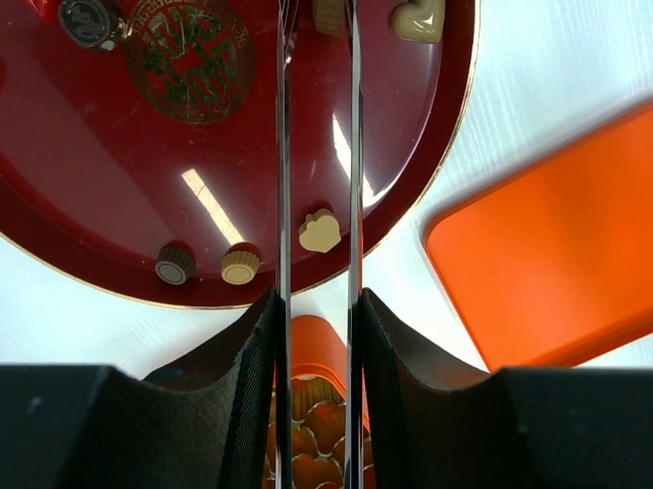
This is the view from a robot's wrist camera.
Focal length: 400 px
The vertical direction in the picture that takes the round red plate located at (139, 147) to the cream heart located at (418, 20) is up.
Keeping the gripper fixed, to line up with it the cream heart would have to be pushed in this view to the left.
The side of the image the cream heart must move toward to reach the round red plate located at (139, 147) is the left.
